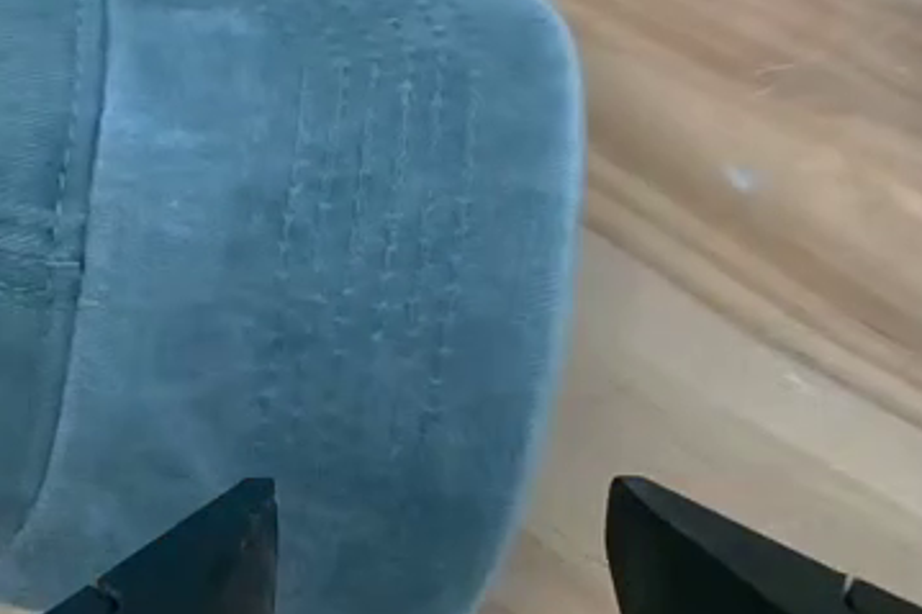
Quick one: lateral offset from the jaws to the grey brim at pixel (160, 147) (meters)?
It comes to 0.043 m left.
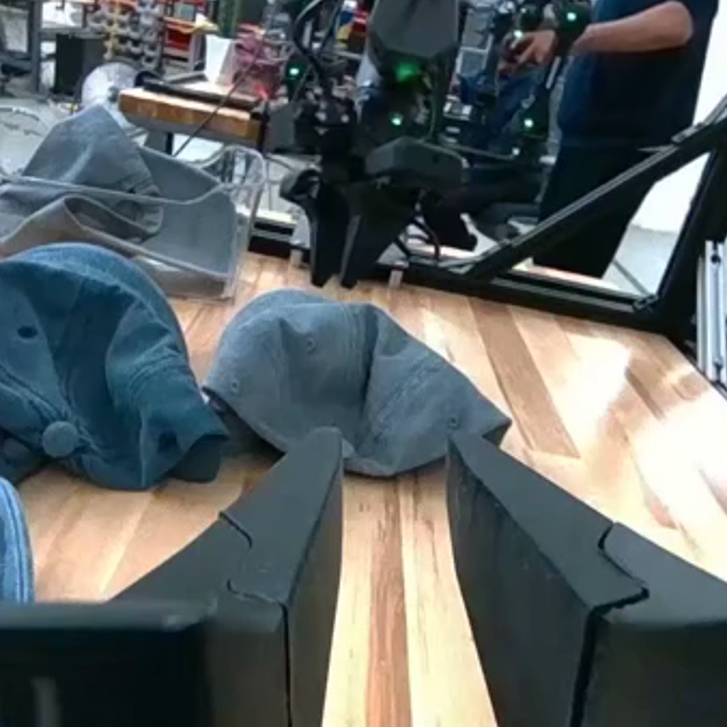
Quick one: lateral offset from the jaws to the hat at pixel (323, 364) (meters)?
It comes to 0.024 m left.
